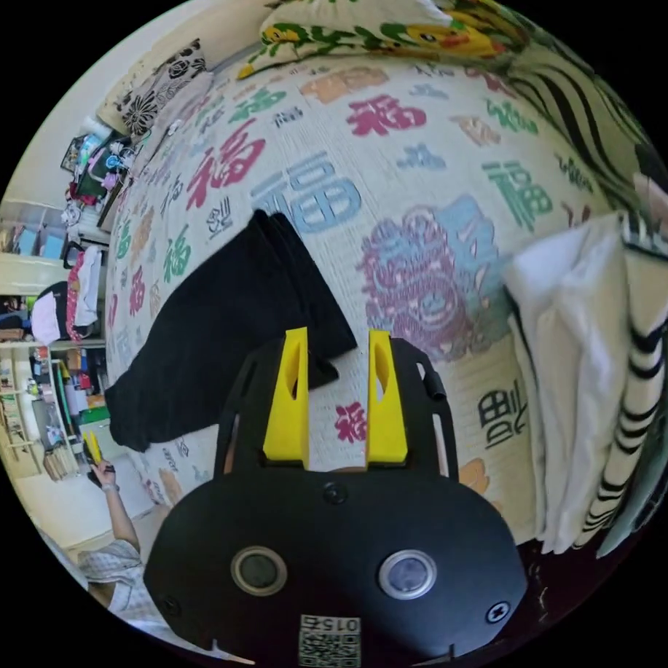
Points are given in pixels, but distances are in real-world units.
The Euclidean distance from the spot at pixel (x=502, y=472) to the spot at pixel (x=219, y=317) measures 19.6 inches.
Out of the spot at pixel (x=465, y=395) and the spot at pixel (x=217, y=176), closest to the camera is the spot at pixel (x=465, y=395).
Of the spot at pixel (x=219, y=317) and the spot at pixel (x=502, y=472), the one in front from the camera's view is the spot at pixel (x=502, y=472).
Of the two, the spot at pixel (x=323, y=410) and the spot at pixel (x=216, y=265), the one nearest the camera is the spot at pixel (x=323, y=410).
